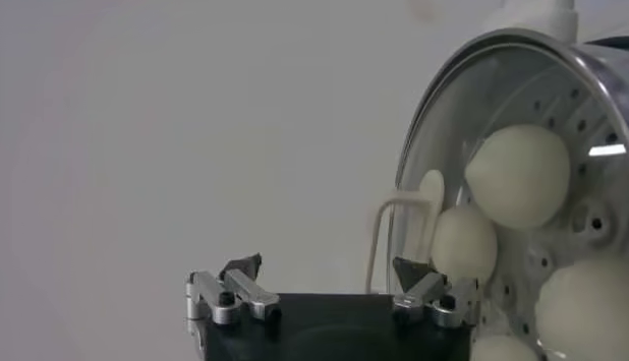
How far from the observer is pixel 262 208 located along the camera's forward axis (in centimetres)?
53.2

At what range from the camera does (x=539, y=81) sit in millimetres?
255

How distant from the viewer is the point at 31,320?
1.889ft

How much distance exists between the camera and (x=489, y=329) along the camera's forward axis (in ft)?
0.975

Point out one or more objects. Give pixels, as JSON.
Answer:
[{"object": "cream handle", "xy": [375, 236]}]

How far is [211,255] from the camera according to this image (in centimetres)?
54.2

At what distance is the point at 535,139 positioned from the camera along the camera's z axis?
24.9 cm

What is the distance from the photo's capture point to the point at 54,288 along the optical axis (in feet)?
1.875

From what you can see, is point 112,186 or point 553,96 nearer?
point 553,96

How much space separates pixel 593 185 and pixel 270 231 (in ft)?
1.381

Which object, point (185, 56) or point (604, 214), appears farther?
point (185, 56)

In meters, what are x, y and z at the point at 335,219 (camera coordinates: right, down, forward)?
(0.034, 0.063, 0.550)

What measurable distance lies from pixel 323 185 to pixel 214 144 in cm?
18.2

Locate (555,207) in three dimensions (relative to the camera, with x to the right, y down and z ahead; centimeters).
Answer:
(17.4, 2.0, 23.9)

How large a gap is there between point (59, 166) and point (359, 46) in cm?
52.8

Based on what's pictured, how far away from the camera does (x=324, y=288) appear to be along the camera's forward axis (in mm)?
558

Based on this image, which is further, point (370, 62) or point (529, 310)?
point (370, 62)

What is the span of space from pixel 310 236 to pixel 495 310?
1.002 ft
